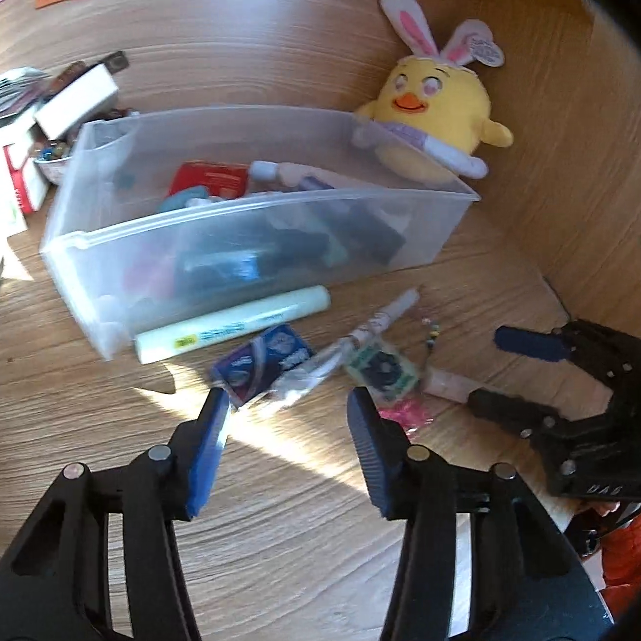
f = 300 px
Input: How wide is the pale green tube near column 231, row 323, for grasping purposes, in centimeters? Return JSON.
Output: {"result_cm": 1.5}
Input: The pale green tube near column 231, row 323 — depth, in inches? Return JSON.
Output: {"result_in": 5.9}
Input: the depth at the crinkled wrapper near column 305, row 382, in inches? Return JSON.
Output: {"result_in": 5.6}
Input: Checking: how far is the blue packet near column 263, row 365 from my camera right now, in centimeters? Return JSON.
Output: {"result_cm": 14.6}
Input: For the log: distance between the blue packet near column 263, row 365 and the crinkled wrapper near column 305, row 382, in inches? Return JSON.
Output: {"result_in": 0.9}
